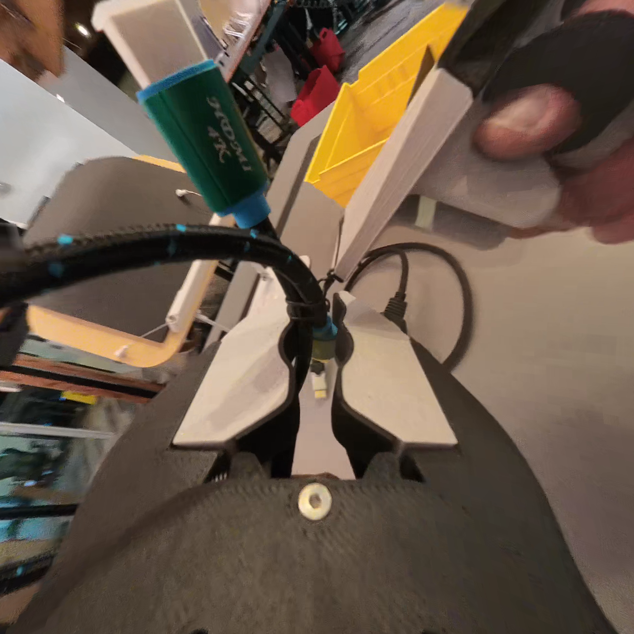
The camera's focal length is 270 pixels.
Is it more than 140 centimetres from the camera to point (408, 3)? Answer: yes
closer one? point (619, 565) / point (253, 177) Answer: point (253, 177)
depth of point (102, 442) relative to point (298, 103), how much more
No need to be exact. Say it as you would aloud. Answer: one hundred thirty-one centimetres
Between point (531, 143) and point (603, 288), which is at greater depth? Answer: point (603, 288)
